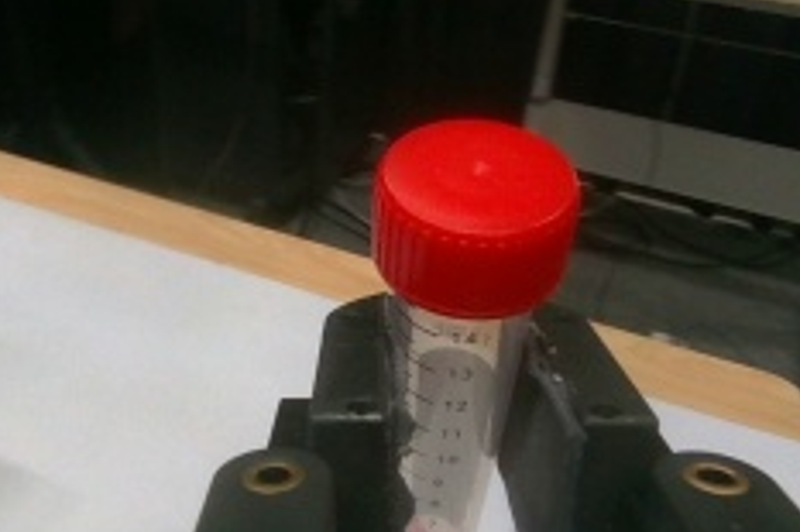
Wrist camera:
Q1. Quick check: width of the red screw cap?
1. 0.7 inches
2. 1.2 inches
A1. 1

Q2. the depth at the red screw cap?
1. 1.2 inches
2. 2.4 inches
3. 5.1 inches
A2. 2

